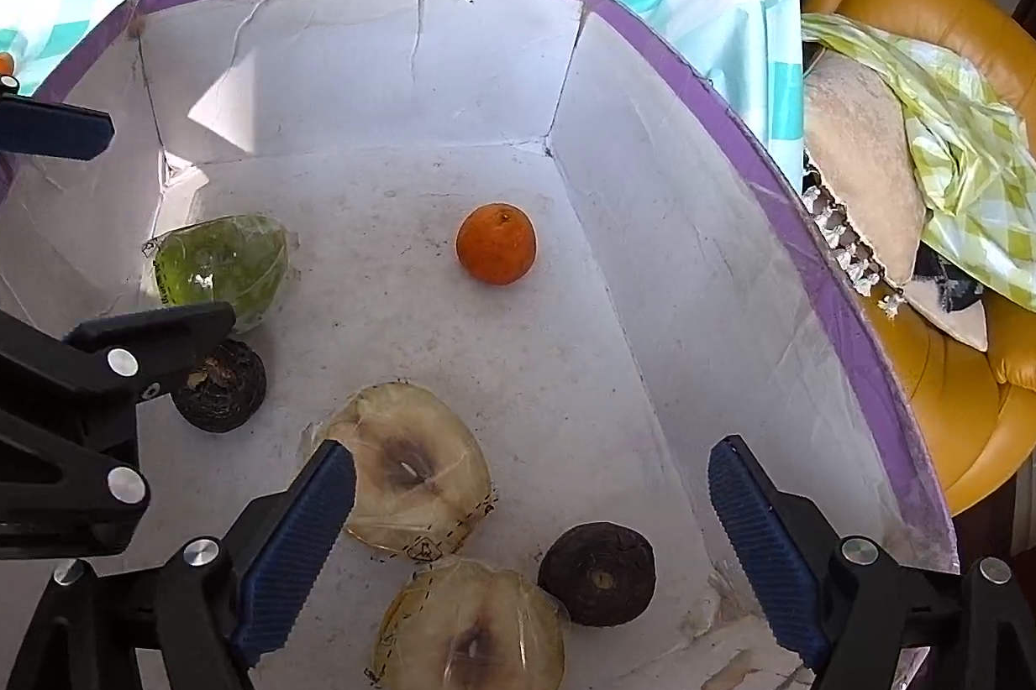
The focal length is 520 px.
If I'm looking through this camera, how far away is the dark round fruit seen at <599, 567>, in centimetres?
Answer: approx. 16.2 cm
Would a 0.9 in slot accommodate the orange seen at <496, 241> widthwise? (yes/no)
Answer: no
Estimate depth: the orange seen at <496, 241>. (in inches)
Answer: approx. 9.0 in
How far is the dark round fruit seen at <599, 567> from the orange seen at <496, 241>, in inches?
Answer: approx. 5.6 in
